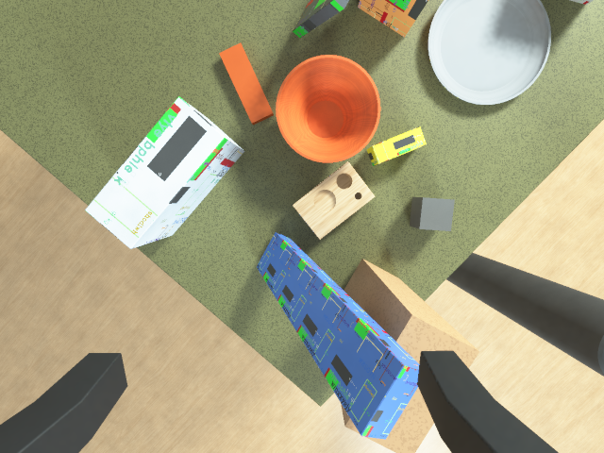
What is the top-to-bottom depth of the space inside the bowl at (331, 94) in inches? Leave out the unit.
1.8
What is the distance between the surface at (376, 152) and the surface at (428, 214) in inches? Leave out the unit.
3.5
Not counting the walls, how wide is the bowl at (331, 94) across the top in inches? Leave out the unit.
3.9
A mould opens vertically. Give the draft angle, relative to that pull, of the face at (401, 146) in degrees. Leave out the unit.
90
